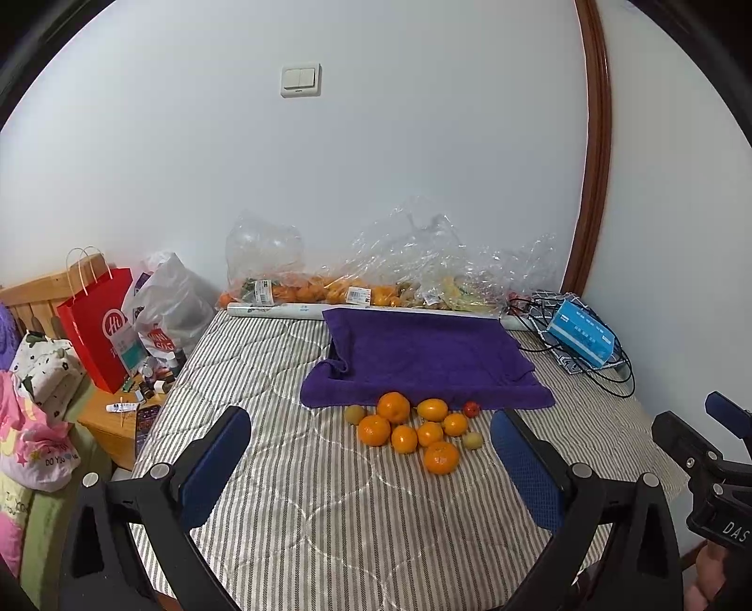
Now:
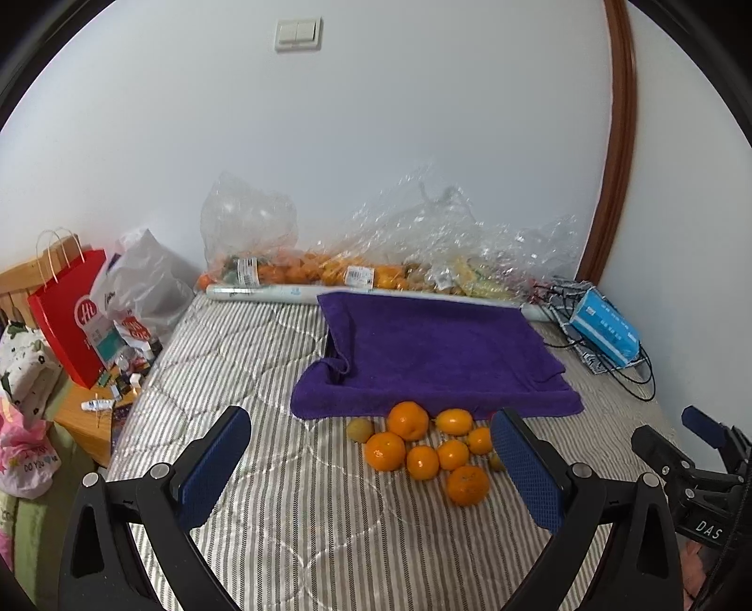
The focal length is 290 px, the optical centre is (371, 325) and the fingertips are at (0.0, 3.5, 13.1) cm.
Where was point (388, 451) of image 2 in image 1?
[376, 429]
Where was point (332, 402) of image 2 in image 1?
[334, 393]
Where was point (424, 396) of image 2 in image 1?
[409, 390]
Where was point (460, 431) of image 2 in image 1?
[438, 417]
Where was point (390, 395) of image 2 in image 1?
[381, 388]
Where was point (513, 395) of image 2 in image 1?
[485, 390]
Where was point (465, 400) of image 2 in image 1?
[443, 393]
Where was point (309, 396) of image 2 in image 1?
[315, 389]
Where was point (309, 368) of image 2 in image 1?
[315, 367]
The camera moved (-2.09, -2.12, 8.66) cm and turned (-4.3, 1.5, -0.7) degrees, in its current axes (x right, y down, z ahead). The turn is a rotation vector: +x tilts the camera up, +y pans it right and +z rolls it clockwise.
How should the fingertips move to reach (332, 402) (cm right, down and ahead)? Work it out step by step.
In image 1: (334, 393)
Lens distortion: small
Corrected for the turn = (334, 393) rotated by (4.3, -1.5, 0.7) degrees = (326, 370)
Disparity in y = 370 − 402 = -32 px
Pixels from centre = 370 − 325 = 45 px
Depth = (focal length × move down − pixels from centre × move ahead) / disparity = (290 × (-2.12) − 45 × 8.66) / (-32) = (-614.8 − 389.7) / (-32) = -1004.5 / (-32) = 31.4 cm
Right of the camera ≈ -4.2 cm
Down from the camera ≈ 8.6 cm
Offset = (right, down, depth) − fingertips = (-4.2, 8.6, 31.4) − (0.0, 3.5, 13.1) = (-4.2, 5.1, 18.3) cm
Between the fingers? no
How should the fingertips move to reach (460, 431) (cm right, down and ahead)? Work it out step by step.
In image 1: (438, 417)
Lens distortion: too large to triangulate
Depth ≈ 29.5 cm
Right of the camera ≈ 9.9 cm
Down from the camera ≈ 11.7 cm
Offset = (right, down, depth) − fingertips = (9.9, 11.7, 29.5) − (0.0, 3.5, 13.1) = (9.9, 8.2, 16.4) cm
Between the fingers? no
